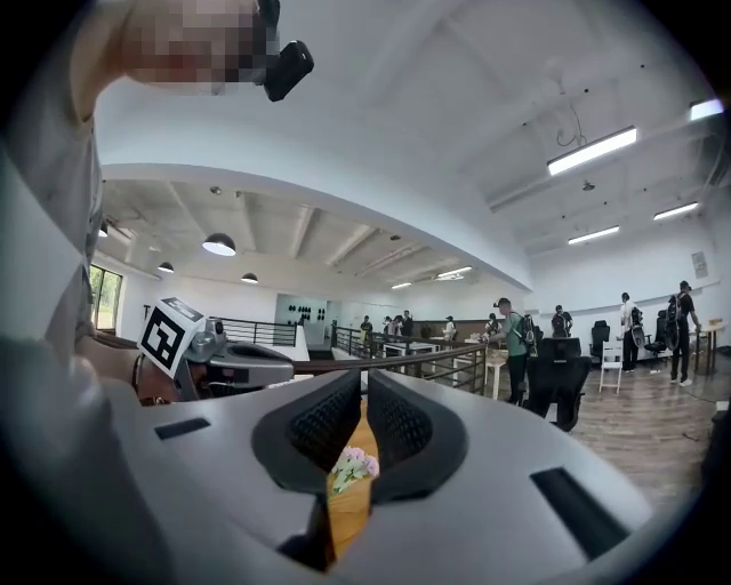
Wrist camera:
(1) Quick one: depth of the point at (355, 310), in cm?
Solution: approx. 659.2 cm
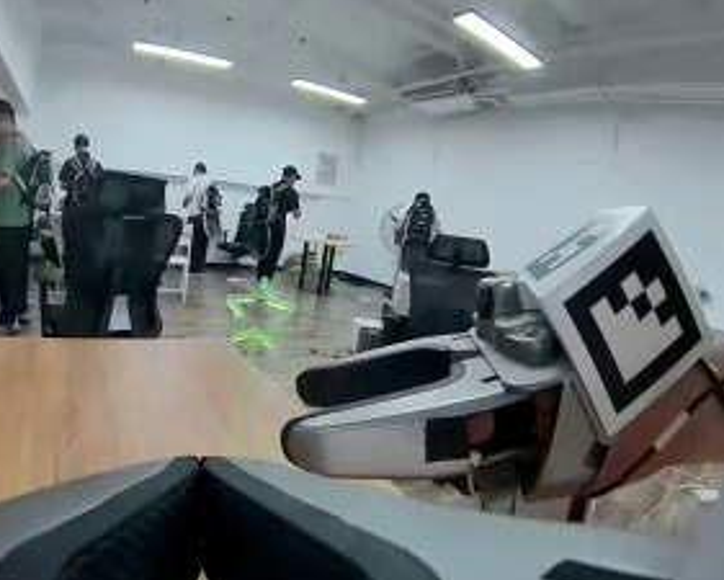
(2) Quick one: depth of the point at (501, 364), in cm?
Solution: approx. 18.9 cm
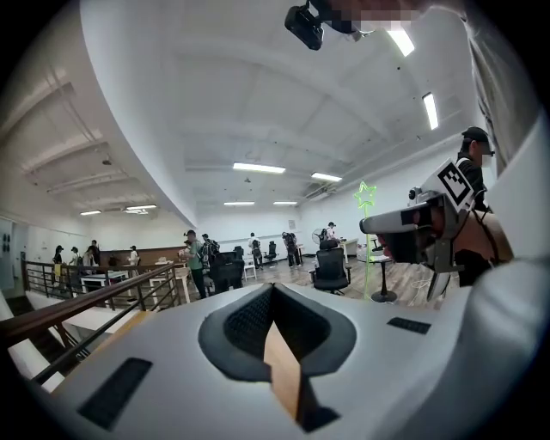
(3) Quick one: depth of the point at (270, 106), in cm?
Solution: approx. 199.8 cm
